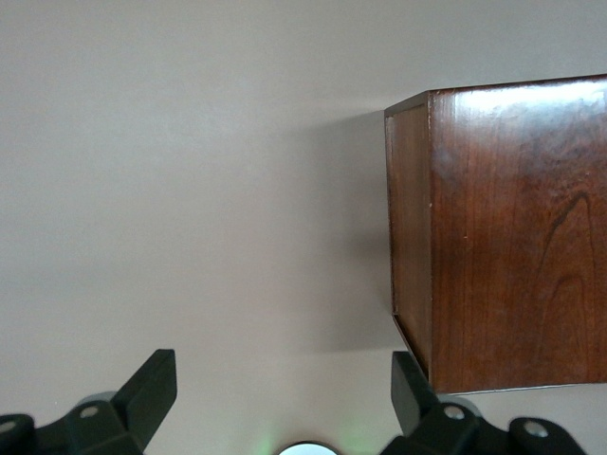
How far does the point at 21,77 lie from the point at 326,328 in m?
0.628

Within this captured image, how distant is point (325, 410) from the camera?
0.686 metres

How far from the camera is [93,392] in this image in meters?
0.679

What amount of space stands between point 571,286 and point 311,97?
42.2 centimetres

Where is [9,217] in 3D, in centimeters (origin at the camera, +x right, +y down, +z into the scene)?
(-49.4, -2.3, 60.5)

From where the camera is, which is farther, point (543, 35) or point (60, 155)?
point (60, 155)

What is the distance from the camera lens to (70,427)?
0.100 meters

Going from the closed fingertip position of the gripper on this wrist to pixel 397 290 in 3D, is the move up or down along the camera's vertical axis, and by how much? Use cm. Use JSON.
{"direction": "down", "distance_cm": 3.3}

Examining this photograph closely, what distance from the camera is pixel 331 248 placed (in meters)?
0.615

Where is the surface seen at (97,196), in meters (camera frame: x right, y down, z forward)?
(-0.342, -0.057, 0.597)

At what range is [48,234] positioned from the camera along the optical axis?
2.006ft

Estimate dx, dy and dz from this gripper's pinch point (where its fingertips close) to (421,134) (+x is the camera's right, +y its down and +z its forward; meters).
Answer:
(0.134, -0.167, 0.230)

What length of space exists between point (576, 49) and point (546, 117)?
0.945 feet

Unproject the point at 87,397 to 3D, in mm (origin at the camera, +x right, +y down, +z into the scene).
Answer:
(-409, 311, 681)

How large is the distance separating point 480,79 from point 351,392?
0.574 meters

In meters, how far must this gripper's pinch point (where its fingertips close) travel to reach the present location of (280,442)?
0.640

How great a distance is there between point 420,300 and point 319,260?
0.206 metres

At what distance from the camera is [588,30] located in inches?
21.15

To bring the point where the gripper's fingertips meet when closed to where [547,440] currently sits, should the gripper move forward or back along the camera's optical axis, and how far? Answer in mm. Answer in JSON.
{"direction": "back", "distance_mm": 73}

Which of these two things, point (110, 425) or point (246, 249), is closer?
point (110, 425)

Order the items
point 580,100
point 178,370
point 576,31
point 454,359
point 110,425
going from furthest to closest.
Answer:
point 178,370, point 576,31, point 454,359, point 580,100, point 110,425

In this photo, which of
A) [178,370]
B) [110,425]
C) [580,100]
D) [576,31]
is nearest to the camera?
[110,425]

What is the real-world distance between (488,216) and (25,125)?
0.678m

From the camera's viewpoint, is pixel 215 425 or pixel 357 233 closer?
pixel 357 233

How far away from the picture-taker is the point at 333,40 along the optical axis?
21.38 inches

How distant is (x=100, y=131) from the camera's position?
0.574m

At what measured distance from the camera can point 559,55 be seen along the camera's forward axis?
545 millimetres
